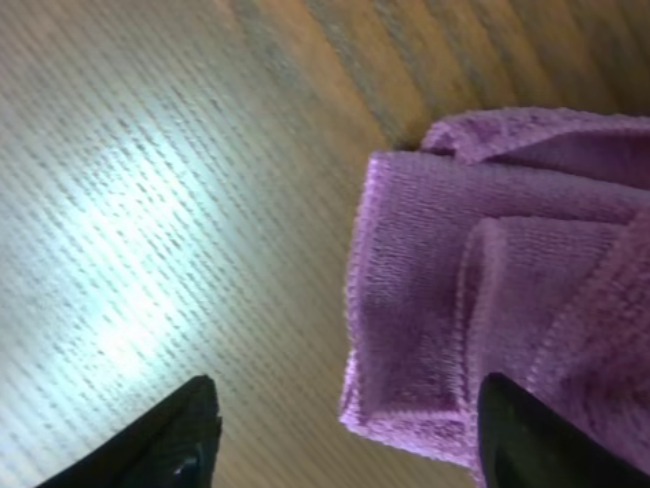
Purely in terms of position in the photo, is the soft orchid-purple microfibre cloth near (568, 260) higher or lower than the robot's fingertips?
In the photo, the soft orchid-purple microfibre cloth near (568, 260) appears higher than the robot's fingertips.
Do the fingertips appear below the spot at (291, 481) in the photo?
No.
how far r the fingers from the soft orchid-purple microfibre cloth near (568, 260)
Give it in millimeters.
Close to 66 millimeters.
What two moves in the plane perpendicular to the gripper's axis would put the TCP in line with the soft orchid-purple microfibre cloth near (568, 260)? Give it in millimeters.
Shift 56 millimeters right and 22 millimeters up.
